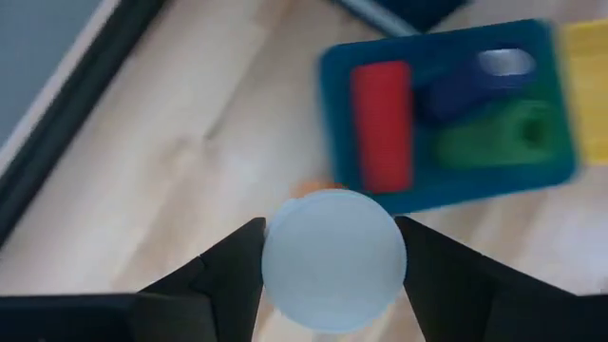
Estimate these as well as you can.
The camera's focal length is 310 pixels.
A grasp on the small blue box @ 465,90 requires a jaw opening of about 3.0 cm.
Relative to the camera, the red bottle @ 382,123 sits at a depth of 24.5 cm.
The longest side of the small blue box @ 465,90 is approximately 8.8 cm.
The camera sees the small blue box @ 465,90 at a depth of 20.7 cm.
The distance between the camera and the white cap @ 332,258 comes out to 9.1 cm.
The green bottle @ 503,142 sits 19.1 cm from the camera.
